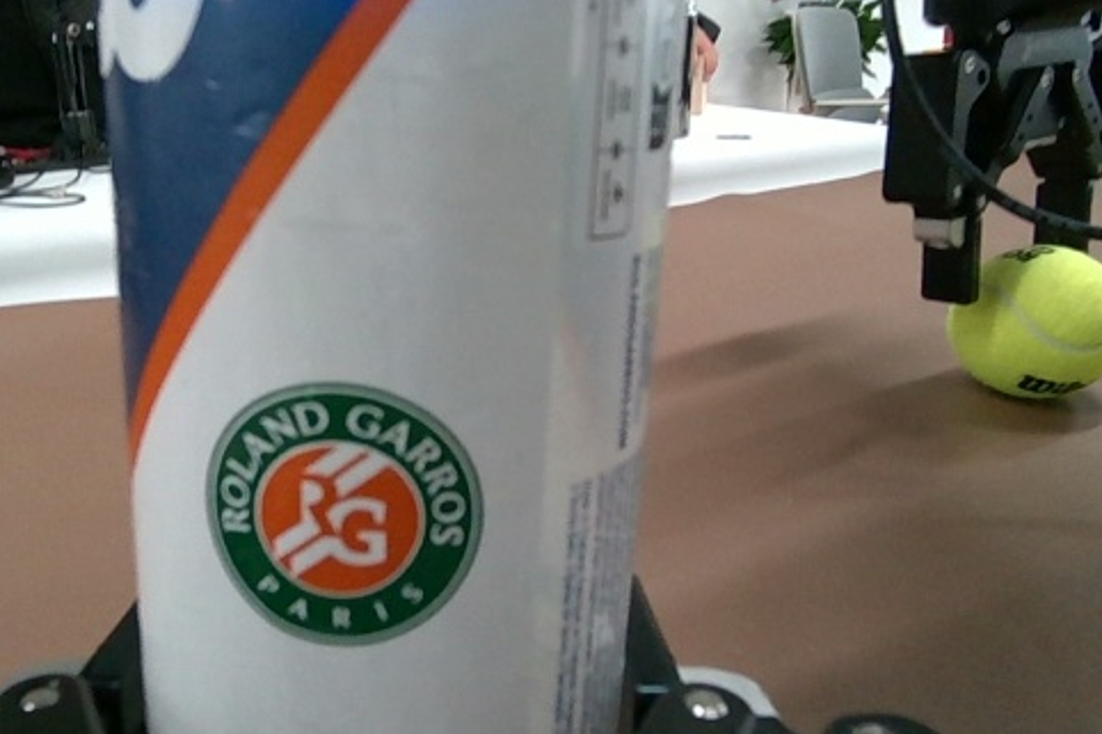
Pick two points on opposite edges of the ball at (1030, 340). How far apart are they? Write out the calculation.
Physical size ≈ 6.7 cm
Endpoints: (994, 390), (1091, 258)
Apparent size = √((1091 - 994)² + (390 - 258)²) = 164 px
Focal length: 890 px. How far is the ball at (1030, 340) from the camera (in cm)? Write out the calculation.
Distance from the camera = focal length · physical size / apparent size = 890 · 6.7 / 164 = 36.4 cm
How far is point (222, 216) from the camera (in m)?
0.09
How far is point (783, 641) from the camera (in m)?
0.25
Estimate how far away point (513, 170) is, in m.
0.08
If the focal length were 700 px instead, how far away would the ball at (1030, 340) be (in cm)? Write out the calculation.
Distance from the camera = focal length · physical size / apparent size = 700 · 6.7 / 164 = 28.6 cm
